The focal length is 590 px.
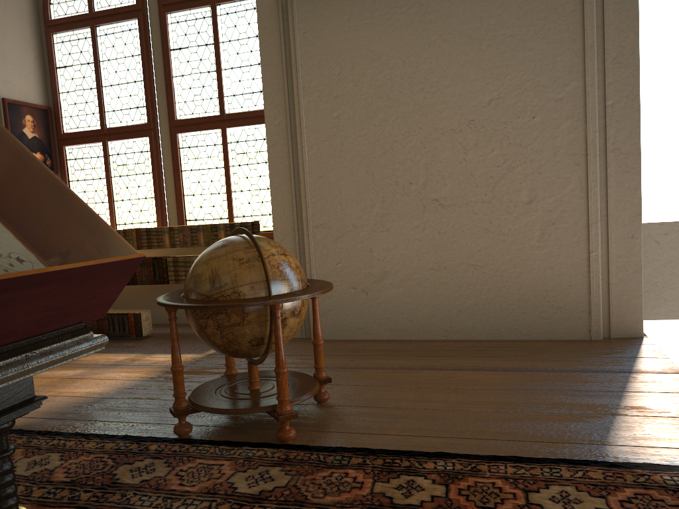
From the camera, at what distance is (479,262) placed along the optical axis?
20.9 ft

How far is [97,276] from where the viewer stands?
66.4 inches

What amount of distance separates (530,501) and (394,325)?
12.6ft

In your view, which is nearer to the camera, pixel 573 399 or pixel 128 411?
pixel 573 399

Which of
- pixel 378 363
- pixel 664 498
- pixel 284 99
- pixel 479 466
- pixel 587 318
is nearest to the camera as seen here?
pixel 664 498

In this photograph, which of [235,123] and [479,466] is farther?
[235,123]

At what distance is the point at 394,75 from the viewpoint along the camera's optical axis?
21.0 feet

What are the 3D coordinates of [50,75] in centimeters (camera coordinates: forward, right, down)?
(873, -430, -284)

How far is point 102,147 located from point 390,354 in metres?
5.40

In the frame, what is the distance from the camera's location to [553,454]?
348cm

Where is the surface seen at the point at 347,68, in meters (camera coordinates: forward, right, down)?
(6.54, 0.08, -2.20)

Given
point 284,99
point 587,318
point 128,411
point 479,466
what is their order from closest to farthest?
1. point 479,466
2. point 128,411
3. point 587,318
4. point 284,99

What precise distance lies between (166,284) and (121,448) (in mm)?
4918

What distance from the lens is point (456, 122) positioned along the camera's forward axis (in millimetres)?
6280

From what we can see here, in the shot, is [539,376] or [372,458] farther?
[539,376]

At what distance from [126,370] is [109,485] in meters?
2.88

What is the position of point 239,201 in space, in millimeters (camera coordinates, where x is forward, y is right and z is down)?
(8154, -1393, -894)

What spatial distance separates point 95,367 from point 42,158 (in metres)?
3.95

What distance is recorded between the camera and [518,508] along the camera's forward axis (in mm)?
2865

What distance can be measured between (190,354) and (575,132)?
4.76 m

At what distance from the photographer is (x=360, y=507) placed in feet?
9.75

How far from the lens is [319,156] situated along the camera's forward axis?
22.1ft

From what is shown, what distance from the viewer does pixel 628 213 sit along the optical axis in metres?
6.00
